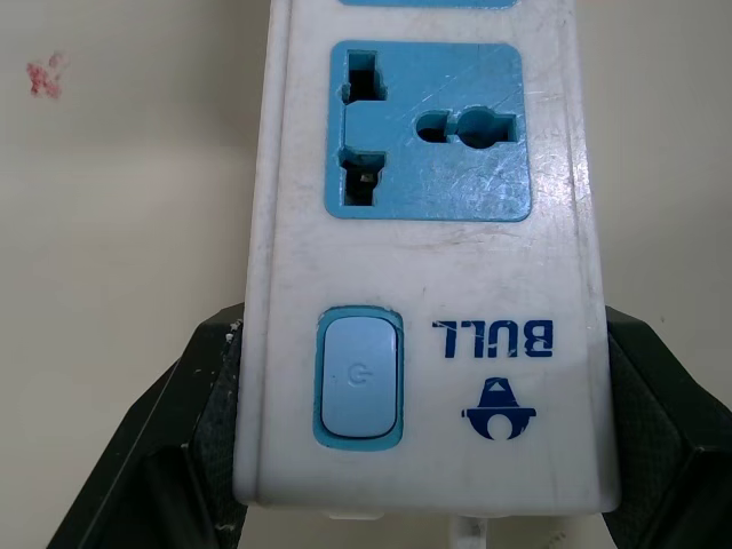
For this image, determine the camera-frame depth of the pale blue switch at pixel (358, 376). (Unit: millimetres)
About 70 millimetres.
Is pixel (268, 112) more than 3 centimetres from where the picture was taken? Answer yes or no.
Yes.
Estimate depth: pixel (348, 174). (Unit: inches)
About 3.2 inches.
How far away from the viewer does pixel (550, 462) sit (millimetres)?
About 67 millimetres.
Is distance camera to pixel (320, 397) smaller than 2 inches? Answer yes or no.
No.
